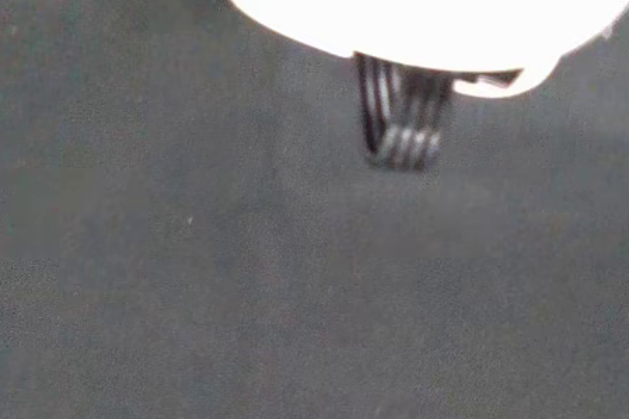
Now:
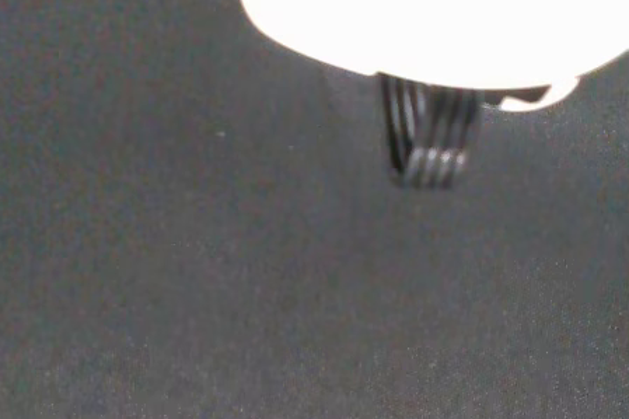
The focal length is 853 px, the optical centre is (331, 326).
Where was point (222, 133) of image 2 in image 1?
[191, 221]
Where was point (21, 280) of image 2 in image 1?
[19, 356]
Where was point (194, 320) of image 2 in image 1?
[170, 382]
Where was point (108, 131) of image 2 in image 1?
[95, 224]
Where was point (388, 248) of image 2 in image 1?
[337, 311]
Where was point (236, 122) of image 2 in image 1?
[203, 211]
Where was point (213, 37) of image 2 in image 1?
[183, 143]
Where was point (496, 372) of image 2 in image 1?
[437, 414]
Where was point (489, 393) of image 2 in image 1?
out of view
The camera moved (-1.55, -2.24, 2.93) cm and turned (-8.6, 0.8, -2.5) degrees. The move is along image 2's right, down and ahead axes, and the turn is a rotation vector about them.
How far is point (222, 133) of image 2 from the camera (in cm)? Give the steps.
Match in image 1: (191, 221)
Lens distortion: small
Corrected for the turn = (191, 221) rotated by (8.6, -0.8, 2.5) degrees = (182, 81)
Shift in y = 81 - 133 = -52 px
Pixels from centre = 81 - 326 = -245 px
Depth = (focal length · move down - pixels from centre · move ahead) / shift = (853 · (-2.24) - (-245) · 2.93) / (-52) = (-1910.72 - (-717.85)) / (-52) = -1192.87 / (-52) = 22.9 cm
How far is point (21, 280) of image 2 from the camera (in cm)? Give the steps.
Match in image 1: (19, 356)
Lens distortion: small
Corrected for the turn = (19, 356) rotated by (8.6, -0.8, 2.5) degrees = (5, 213)
Shift in y = 213 - 280 = -67 px
Pixels from centre = 213 - 326 = -113 px
Depth = (focal length · move down - pixels from centre · move ahead) / shift = (853 · (-2.24) - (-113) · 2.93) / (-67) = (-1910.72 - (-331.09)) / (-67) = -1579.63 / (-67) = 23.6 cm
